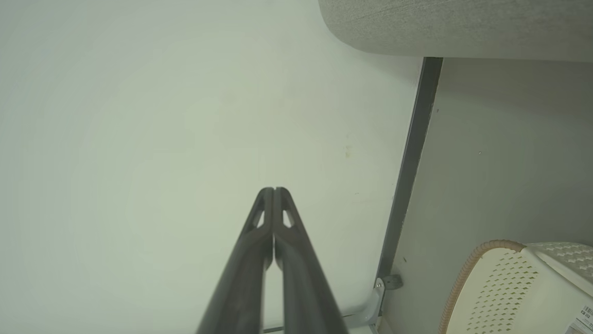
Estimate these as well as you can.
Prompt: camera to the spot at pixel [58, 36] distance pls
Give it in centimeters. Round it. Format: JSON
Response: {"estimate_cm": 43}

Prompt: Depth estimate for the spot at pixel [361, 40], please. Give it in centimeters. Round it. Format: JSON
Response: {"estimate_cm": 37}

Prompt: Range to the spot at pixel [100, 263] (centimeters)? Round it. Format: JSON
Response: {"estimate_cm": 63}

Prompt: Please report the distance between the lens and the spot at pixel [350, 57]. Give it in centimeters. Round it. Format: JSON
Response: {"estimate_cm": 55}

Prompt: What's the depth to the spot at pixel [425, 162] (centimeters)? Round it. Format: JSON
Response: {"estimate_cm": 69}

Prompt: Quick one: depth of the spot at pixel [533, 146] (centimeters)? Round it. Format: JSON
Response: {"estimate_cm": 43}

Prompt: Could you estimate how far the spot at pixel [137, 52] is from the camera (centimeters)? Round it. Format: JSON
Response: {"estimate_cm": 47}

